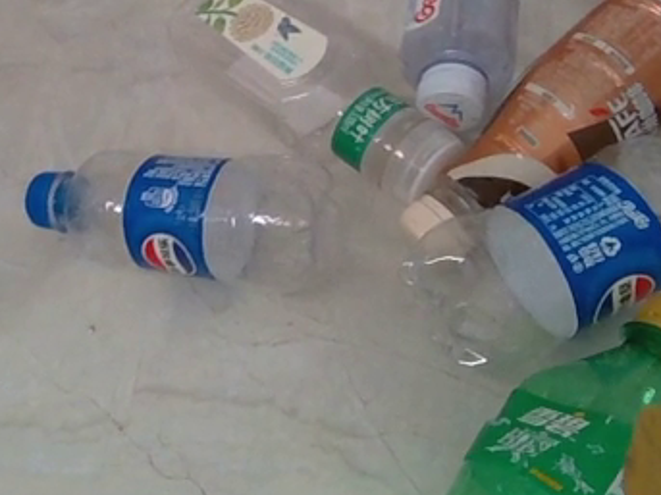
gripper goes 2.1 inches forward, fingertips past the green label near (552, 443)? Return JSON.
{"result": false}
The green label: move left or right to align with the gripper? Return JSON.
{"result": "left"}
